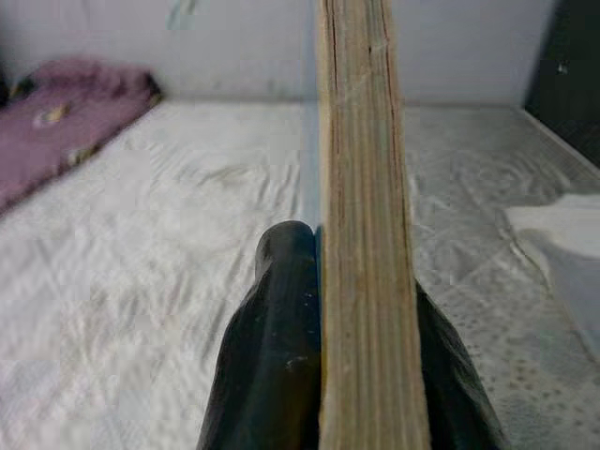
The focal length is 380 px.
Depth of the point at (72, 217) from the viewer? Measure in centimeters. 76.3 cm
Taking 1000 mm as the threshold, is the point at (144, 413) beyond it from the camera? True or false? False
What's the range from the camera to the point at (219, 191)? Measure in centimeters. 83.1 cm
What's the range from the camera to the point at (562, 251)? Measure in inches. 21.1 in
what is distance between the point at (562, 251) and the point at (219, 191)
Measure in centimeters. 62.9 cm
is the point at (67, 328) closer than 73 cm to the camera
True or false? True
